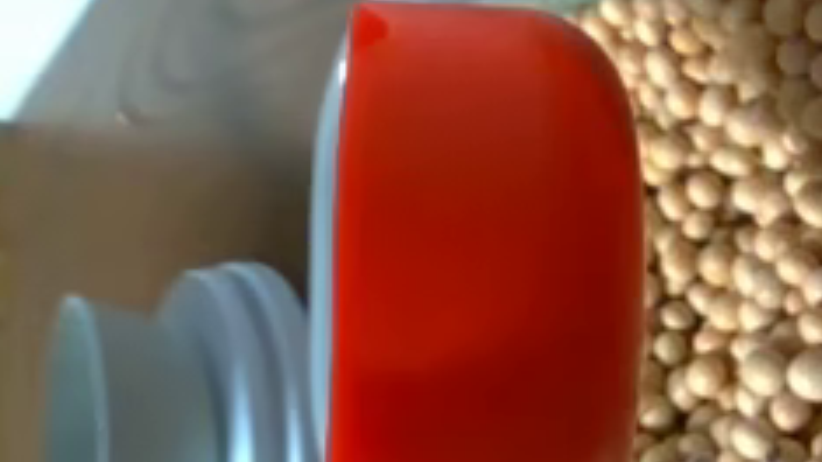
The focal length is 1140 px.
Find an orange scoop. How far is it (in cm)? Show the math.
Location: (487, 155)
Opposite edges: (334, 300), (641, 313)
Size in the image = sqrt((641 - 334)^2 + (313 - 300)^2) = 307 px
True size ≈ 3.1 cm
Distance from the camera = focal length * true size / size in the image = 1140 * 3.1 / 307 = 11.5 cm
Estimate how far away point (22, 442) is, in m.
1.031
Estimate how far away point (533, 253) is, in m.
0.108
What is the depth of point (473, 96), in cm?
11.3
